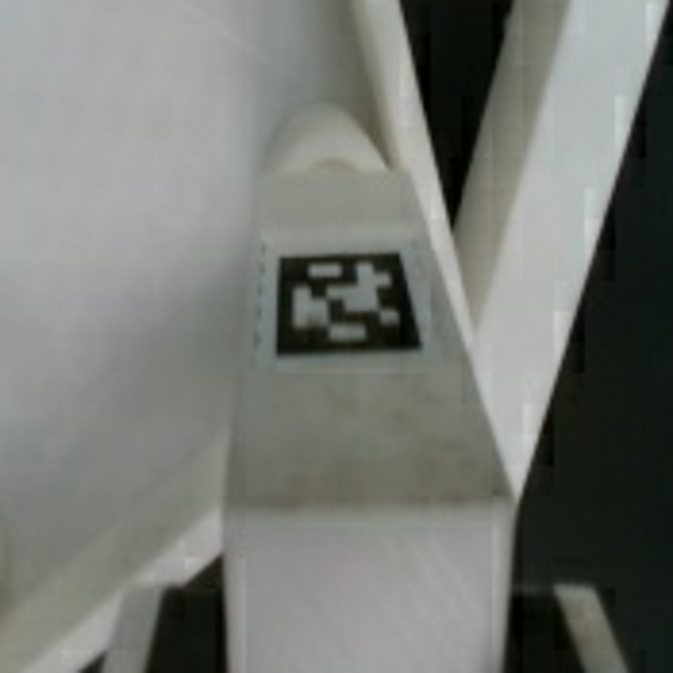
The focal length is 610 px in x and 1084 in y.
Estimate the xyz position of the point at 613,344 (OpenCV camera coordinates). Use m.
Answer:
(0.078, 0.001, 0.176)

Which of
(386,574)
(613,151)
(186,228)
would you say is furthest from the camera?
(186,228)

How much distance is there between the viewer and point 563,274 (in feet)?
0.453

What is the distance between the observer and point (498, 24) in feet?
0.512

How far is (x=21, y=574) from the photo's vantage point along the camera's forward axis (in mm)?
169

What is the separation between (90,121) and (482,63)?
9.9 centimetres

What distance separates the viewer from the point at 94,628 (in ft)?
0.471

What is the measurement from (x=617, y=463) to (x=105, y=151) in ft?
0.496

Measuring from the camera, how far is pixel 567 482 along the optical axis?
0.598 feet

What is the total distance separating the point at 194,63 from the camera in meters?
0.147

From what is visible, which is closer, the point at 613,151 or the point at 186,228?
the point at 613,151

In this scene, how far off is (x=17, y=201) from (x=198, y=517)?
6.4cm

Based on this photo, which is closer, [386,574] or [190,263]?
[386,574]

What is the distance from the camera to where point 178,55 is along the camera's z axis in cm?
14.6

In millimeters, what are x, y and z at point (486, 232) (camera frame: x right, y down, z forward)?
(35, -14, 144)

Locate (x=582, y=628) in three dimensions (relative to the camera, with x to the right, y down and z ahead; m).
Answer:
(0.031, 0.021, 0.079)

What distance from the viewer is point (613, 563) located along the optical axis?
189 millimetres

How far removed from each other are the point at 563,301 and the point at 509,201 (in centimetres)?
1.8

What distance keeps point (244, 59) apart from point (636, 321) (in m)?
0.116

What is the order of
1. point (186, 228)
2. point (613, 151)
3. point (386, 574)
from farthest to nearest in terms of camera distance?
1. point (186, 228)
2. point (613, 151)
3. point (386, 574)

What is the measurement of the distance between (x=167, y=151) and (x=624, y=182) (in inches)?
4.79

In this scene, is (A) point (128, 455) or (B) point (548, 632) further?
(A) point (128, 455)

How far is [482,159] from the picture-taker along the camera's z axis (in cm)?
15.4
